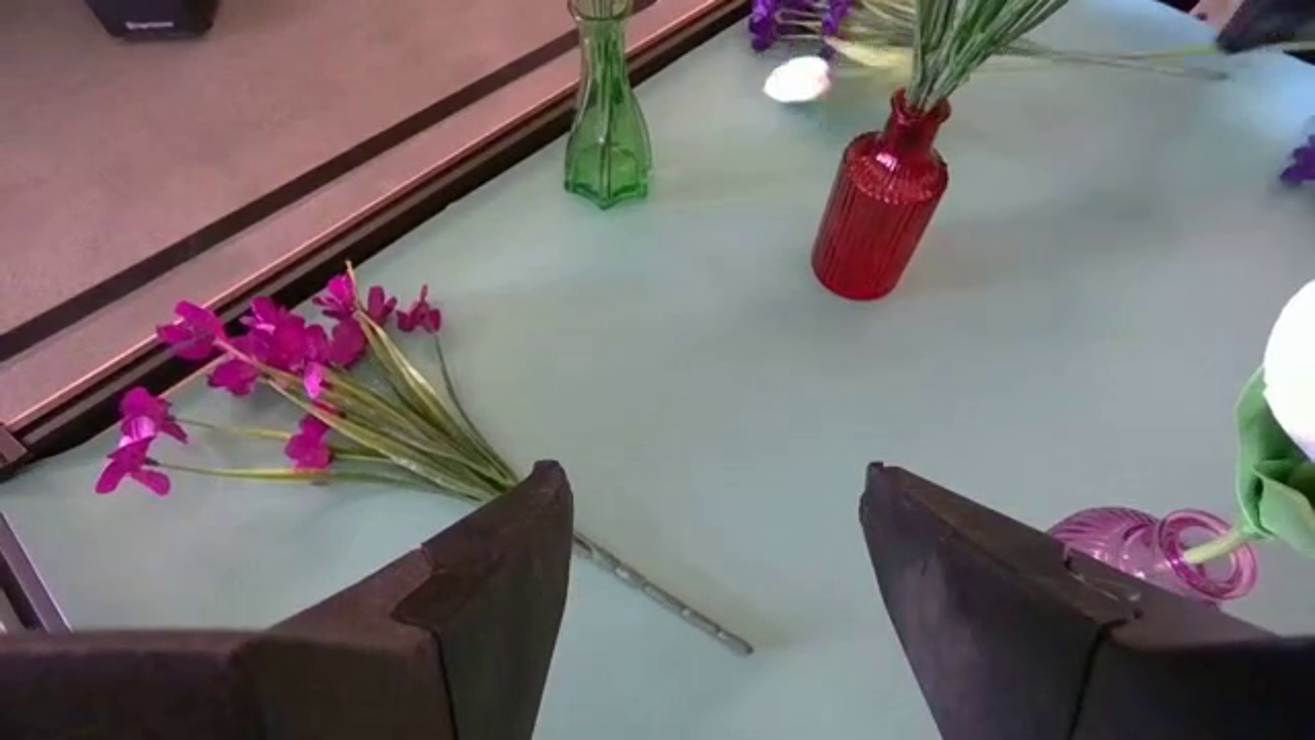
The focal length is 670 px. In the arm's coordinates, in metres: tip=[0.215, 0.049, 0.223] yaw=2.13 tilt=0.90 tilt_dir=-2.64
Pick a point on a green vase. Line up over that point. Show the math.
Green vase: at (609, 153)
Spot straight below the gripper: (653, 680)
Offset right in the picture ≈ -0.034 m
Offset up in the picture ≈ 0.311 m
Picture right, in the arm's axes = (cos(yaw), sin(yaw)) = (cos(2.13), sin(2.13)) = (-0.531, 0.848)
Picture up, in the arm's axes = (-sin(yaw), cos(yaw)) = (-0.848, -0.531)
Move = offset right · picture right + offset up · picture up = -0.034 · (-0.531, 0.848) + 0.311 · (-0.848, -0.531) = (-0.246, -0.194) m
New position = tip + move = (0.215, 0.049) + (-0.246, -0.194) = (-0.031, -0.145) m
Length of the move = √((-0.246)² + (-0.194)²) = 0.313 m
Already lined up (within 0.02 m)? 0.313 ≥ 0.02, so no
